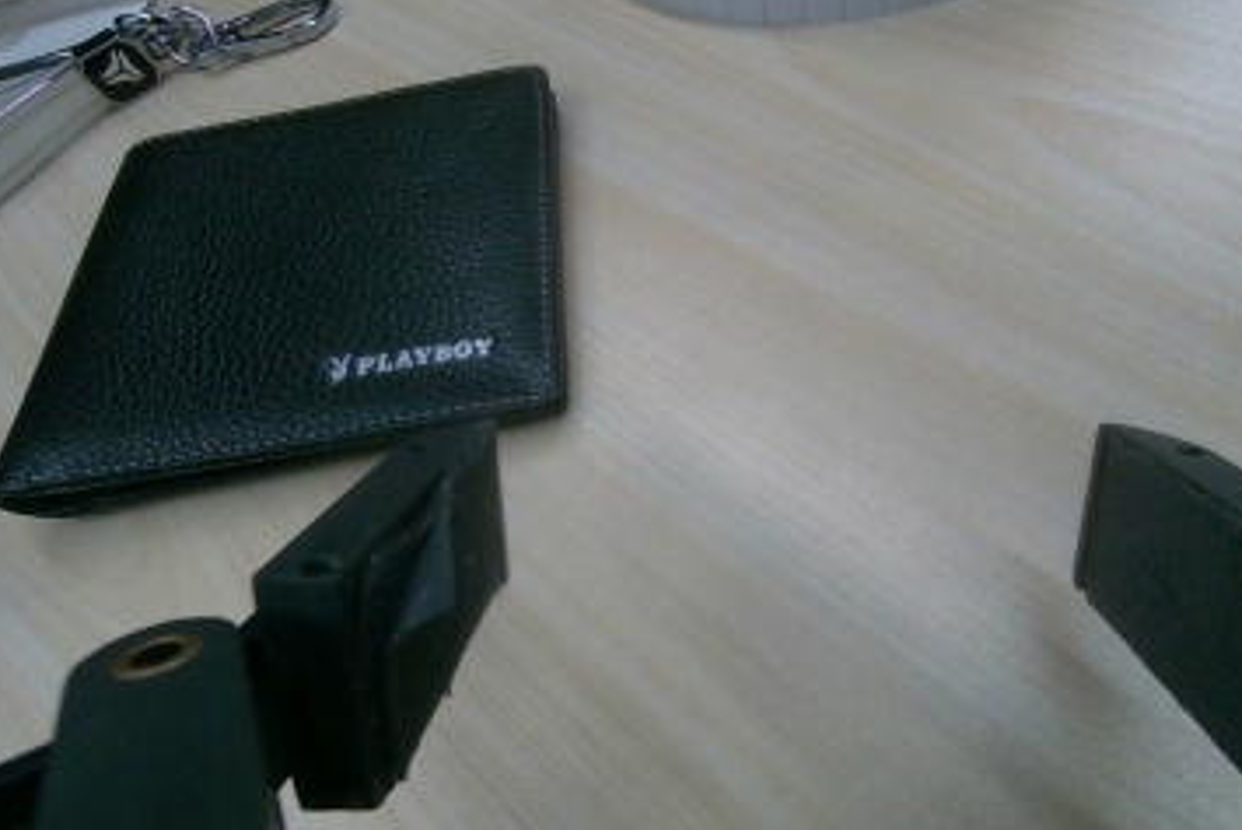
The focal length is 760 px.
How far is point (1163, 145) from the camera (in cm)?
15.7
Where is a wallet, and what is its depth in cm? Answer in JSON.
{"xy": [309, 309], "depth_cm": 15.7}
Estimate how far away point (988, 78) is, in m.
0.175
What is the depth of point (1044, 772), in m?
0.107
